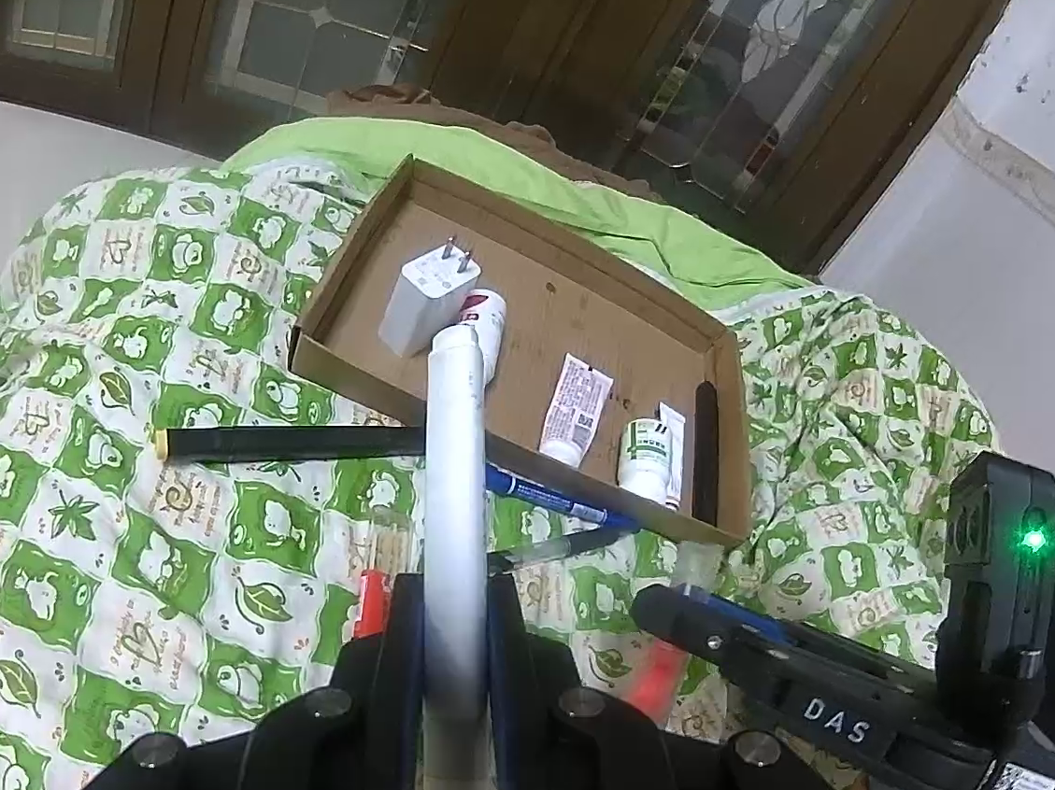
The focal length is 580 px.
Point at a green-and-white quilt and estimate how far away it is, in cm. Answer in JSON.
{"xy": [63, 596], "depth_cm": 18.6}
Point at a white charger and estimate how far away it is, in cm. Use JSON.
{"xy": [431, 289], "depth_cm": 29.8}
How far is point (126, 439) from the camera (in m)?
0.24
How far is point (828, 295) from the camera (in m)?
0.46
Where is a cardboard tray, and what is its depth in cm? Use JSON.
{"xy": [577, 301], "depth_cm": 43.3}
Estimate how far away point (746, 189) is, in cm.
104.2
